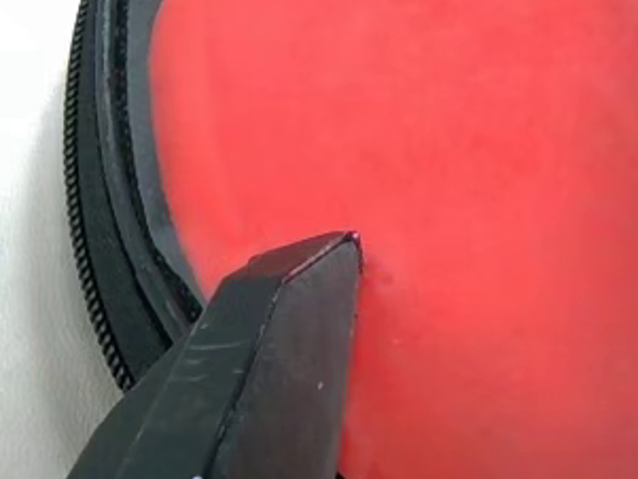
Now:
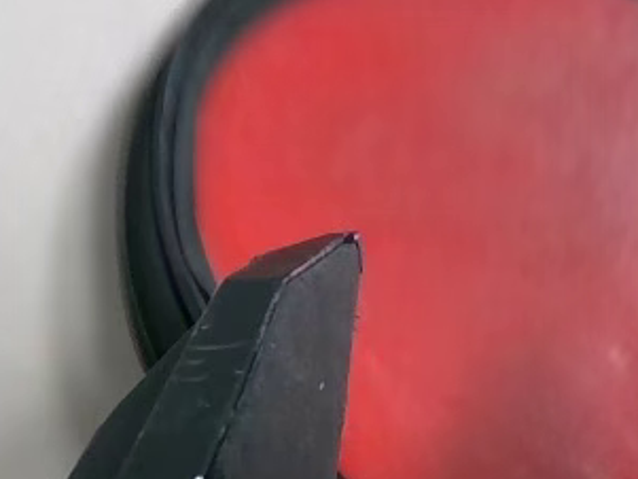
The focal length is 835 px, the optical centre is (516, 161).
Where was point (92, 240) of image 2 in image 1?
[29, 191]
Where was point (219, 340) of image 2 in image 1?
on the gripper
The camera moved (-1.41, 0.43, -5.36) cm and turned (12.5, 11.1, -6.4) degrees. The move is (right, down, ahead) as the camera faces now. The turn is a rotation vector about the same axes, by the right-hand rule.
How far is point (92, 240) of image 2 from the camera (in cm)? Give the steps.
Match in image 1: (29, 191)
Lens distortion: too large to triangulate
Depth ≈ 15.5 cm
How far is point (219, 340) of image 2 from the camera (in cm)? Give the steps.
Match in image 1: it moves with the camera, so can't triangulate
Depth ≈ 7.1 cm
